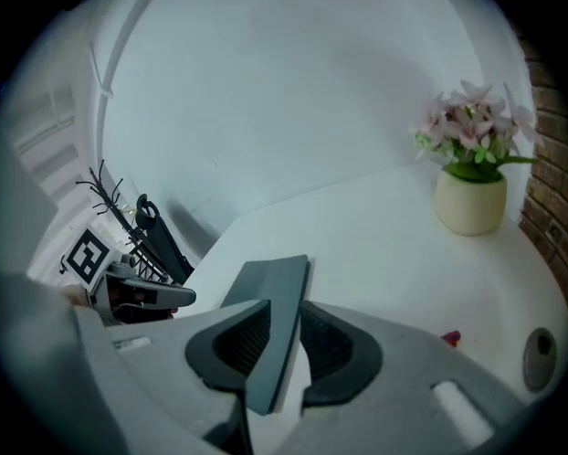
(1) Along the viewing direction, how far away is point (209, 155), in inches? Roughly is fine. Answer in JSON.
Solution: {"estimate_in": 21}
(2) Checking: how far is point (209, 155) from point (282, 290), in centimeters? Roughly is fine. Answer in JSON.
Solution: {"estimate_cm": 62}
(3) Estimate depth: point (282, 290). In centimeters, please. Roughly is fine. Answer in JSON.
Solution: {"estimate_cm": 19}
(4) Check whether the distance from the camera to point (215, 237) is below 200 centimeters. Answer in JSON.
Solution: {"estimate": true}
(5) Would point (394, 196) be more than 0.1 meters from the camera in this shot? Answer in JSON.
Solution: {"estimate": true}
